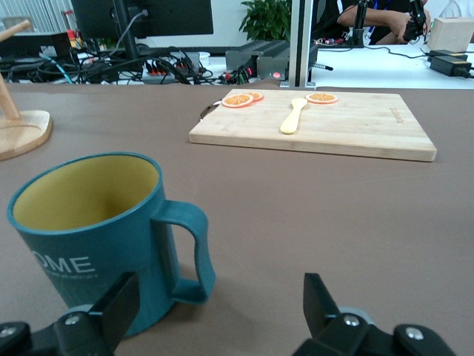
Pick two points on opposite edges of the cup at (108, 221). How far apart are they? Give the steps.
True size ≈ 12.1 cm
Opposite edges: (68, 162), (170, 309)
Apparent size = √((170 − 68)² + (309 − 162)²) = 179 px
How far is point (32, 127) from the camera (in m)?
0.497
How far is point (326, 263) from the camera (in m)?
0.232
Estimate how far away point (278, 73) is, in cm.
74.2
